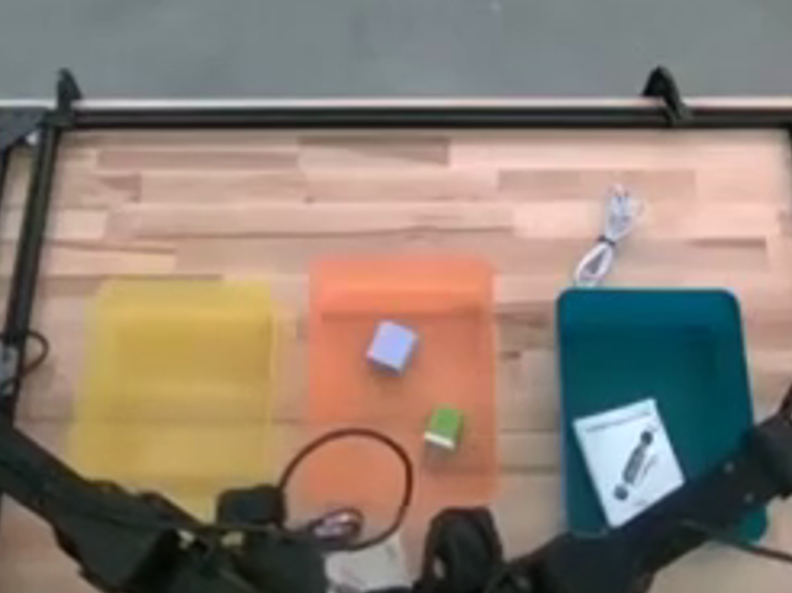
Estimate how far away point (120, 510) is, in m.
0.752
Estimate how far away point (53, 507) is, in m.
0.713
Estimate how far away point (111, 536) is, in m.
0.748
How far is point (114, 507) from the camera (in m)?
0.748
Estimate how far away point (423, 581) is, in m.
0.896
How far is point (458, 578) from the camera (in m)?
0.855
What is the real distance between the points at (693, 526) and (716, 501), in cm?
2.4
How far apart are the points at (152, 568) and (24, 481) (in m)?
0.130
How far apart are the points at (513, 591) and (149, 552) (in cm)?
27.4
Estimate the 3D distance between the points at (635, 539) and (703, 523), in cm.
5.1
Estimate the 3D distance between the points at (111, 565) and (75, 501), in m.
0.061
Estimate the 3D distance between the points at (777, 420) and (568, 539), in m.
0.173
